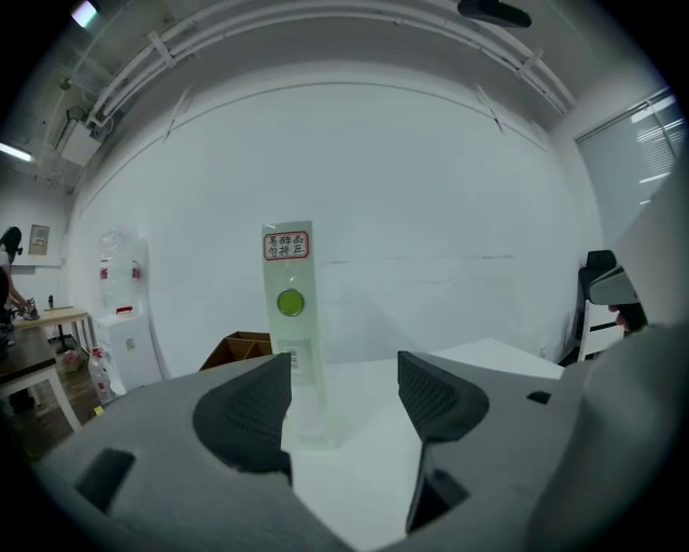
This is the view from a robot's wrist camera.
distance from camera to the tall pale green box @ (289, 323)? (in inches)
6
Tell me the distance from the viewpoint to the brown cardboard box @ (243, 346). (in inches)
14
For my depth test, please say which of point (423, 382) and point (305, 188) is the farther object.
point (305, 188)
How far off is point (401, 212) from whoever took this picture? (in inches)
25
